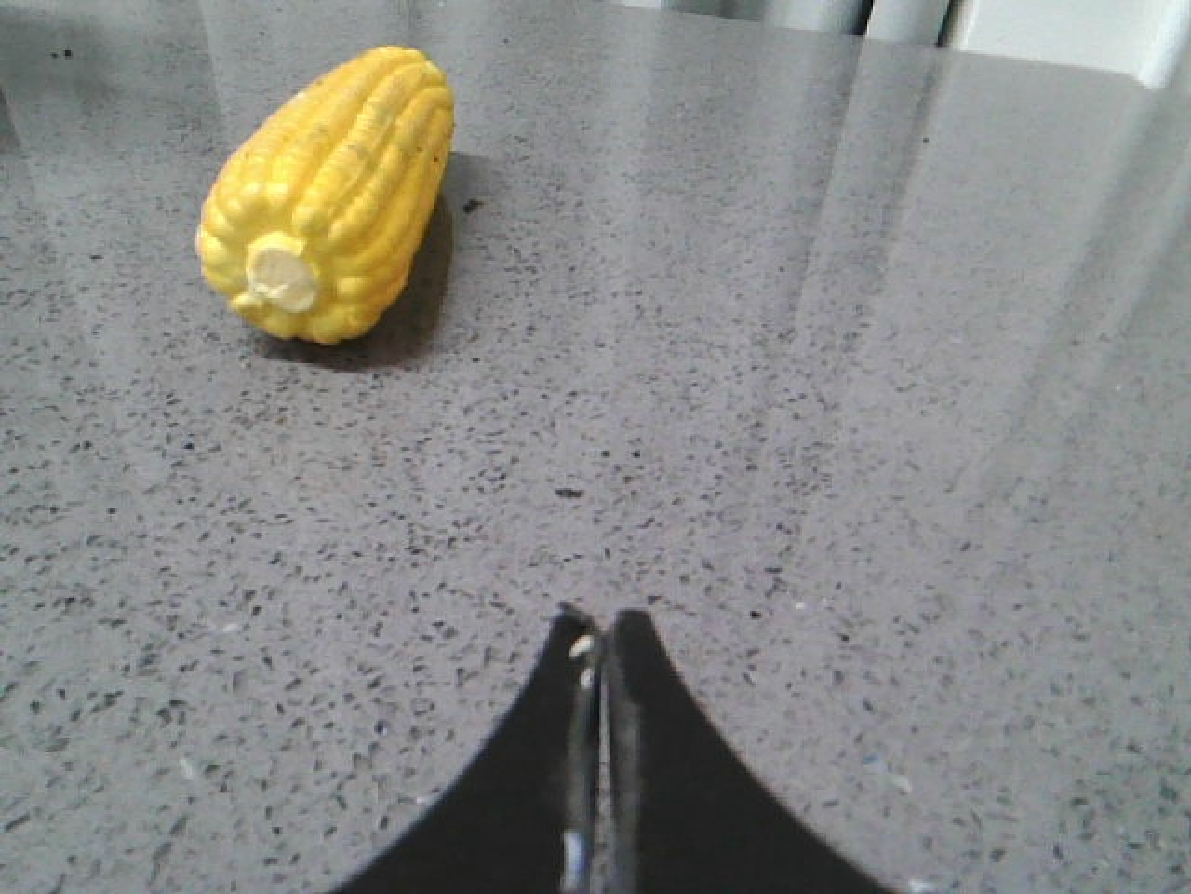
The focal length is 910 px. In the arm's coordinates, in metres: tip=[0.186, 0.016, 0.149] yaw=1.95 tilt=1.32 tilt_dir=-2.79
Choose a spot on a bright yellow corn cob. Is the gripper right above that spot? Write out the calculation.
Bright yellow corn cob: pixel (317, 209)
Going straight down, the gripper lands at: (585, 858)
Error right in the picture ≈ -0.065 m
Error up in the picture ≈ 0.125 m
Picture right, in the arm's axes = (cos(yaw), sin(yaw)) = (cos(1.95), sin(1.95)) = (-0.370, 0.929)
Picture up, in the arm's axes = (-sin(yaw), cos(yaw)) = (-0.929, -0.370)
Move = error right × picture right + error up × picture up = -0.065 × (-0.370, 0.929) + 0.125 × (-0.929, -0.370) = (-0.092, -0.107) m
New position = tip + move = (0.186, 0.016) + (-0.092, -0.107) = (0.094, -0.091) m
Distance to move = √((-0.092)² + (-0.107)²) = 0.141 m
Lined up (within 0.02 m)? 0.141 ≥ 0.02, so no
